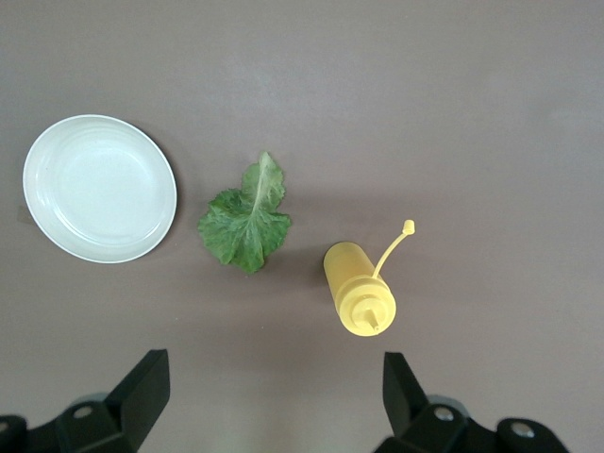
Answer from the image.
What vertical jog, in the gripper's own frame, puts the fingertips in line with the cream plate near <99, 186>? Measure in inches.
Go 3.1 in up.
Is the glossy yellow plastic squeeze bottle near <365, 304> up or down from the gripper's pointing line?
The gripper should go down.
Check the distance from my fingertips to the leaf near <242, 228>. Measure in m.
I'd put it at 0.361 m.
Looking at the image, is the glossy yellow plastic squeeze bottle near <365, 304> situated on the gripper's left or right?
Right, no doubt.
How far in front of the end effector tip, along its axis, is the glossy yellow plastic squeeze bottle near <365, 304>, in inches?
That'd be 8.4 in.
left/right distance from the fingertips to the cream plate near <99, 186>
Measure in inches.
Maybe 10.6 in to the left.
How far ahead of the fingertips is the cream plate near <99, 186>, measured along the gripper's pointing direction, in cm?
35.0 cm from the fingertips.
